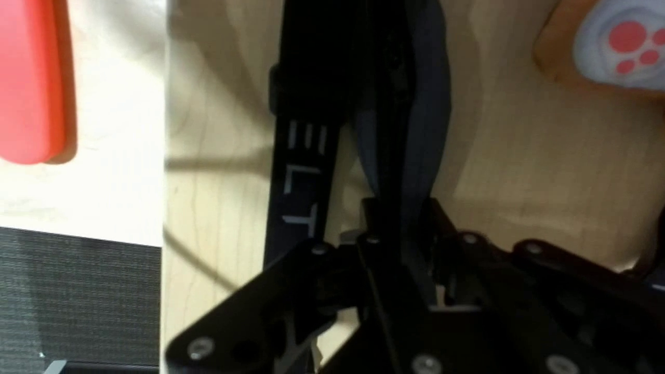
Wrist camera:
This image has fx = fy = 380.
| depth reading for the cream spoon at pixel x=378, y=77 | No cream spoon in view. |
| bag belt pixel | x=301, y=181 |
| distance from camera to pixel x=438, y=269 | 0.144 metres. |
